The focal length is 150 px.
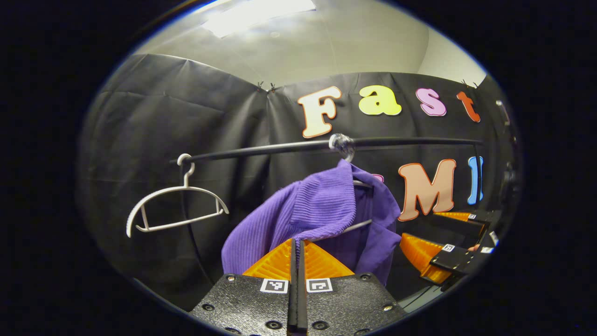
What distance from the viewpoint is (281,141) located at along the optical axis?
33.01 inches

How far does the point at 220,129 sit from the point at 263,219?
2.080 ft

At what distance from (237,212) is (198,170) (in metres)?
0.31

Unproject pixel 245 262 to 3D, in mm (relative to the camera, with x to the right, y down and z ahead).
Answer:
(-55, 111, 120)

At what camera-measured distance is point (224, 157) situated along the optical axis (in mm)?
267

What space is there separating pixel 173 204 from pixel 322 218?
0.58 m

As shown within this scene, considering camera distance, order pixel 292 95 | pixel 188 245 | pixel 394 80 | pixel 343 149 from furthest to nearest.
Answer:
pixel 292 95 > pixel 394 80 > pixel 188 245 > pixel 343 149

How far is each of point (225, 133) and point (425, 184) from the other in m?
0.94

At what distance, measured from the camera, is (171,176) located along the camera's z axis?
412mm

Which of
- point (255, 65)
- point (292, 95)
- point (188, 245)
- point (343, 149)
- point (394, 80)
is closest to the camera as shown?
point (343, 149)

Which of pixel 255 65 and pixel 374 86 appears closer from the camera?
pixel 374 86

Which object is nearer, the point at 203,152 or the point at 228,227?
the point at 203,152

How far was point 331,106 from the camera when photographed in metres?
0.70

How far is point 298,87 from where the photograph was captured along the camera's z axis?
822 millimetres

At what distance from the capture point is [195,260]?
42.7cm

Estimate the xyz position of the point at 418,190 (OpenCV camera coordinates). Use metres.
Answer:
(0.503, 0.103, 0.468)

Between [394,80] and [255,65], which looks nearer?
[394,80]

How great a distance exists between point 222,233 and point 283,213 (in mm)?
628

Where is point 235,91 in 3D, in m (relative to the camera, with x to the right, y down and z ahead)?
(-0.349, -0.491, 0.680)

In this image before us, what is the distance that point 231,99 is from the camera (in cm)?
65.8

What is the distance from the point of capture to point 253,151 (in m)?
0.26

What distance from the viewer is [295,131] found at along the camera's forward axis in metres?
0.80

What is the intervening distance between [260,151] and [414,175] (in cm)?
59.2
